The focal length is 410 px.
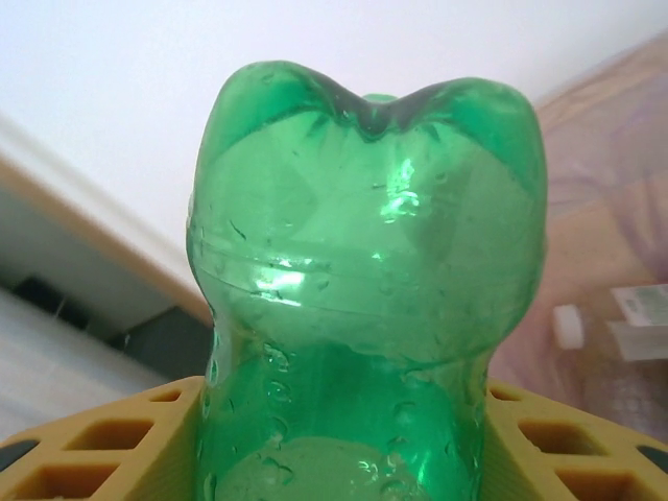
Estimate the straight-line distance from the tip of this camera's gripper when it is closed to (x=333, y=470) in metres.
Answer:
0.030

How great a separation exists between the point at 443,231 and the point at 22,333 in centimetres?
88.0

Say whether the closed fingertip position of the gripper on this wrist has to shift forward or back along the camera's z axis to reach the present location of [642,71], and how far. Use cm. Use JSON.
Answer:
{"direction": "forward", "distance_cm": 17.2}

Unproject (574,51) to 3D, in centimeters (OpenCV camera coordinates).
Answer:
(25.1, -20.3, 42.0)

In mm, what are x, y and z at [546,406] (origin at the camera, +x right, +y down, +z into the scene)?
(40, 29, 76)

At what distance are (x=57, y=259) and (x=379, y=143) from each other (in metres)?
3.238

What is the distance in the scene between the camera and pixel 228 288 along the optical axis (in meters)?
0.070

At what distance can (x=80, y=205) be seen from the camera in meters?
0.637

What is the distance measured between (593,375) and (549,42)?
0.331 meters

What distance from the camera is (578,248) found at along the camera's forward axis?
1.187 ft

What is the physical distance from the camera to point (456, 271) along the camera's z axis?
0.216ft

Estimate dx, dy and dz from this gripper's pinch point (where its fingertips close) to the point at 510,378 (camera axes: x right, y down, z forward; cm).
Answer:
(12.4, 5.7, 19.1)

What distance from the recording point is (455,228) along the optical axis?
0.216 ft

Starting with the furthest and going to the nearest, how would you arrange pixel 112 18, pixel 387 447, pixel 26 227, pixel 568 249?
pixel 26 227
pixel 112 18
pixel 568 249
pixel 387 447

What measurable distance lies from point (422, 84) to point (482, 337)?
1.456 ft

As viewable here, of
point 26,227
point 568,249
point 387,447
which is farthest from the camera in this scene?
point 26,227

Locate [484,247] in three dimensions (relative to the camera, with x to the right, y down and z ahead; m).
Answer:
(0.025, 0.000, 0.068)

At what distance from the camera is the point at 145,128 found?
53.4 centimetres

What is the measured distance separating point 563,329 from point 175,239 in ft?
1.863

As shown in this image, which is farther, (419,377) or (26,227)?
(26,227)

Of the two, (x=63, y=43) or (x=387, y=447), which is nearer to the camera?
(x=387, y=447)

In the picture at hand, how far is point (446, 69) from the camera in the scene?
44.5cm

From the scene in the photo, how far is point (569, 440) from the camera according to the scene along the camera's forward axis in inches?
2.79

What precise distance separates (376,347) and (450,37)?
44.2 centimetres

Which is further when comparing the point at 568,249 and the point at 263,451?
the point at 568,249

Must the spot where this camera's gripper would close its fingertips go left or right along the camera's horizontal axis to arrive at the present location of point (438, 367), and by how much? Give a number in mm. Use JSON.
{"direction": "right", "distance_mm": 17}

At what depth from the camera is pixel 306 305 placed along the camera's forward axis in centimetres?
6.5
